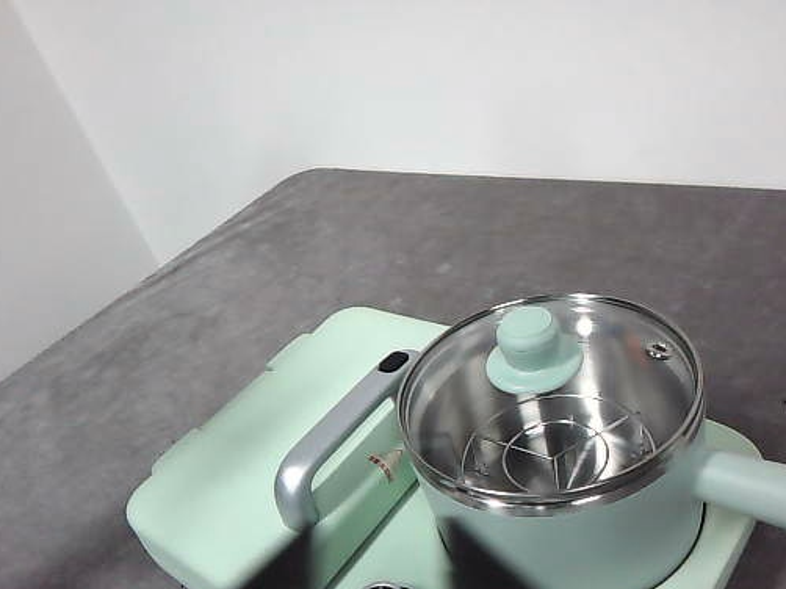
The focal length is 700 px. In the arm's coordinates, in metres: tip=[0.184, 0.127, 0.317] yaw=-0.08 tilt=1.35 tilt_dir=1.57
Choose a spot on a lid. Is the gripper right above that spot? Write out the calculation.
Lid: pixel (550, 403)
Where the gripper would land: below the image
Error right in the image ≈ 0.045 m
Error up in the image ≈ 0.220 m
Image right, in the arm's axes = (cos(yaw), sin(yaw)) = (cos(-0.08), sin(-0.08)) = (0.997, -0.080)
Image up, in the arm's axes = (-sin(yaw), cos(yaw)) = (0.080, 0.997)
Move = error right × image right + error up × image up = 0.045 × (0.997, -0.080) + 0.220 × (0.080, 0.997) = (0.062, 0.216) m
New position = tip + move = (0.184, 0.127) + (0.062, 0.216) = (0.246, 0.343) m
Length of the move = √(0.062² + 0.216²) = 0.225 m
Lined up (within 0.02 m)? 0.225 ≥ 0.02, so no
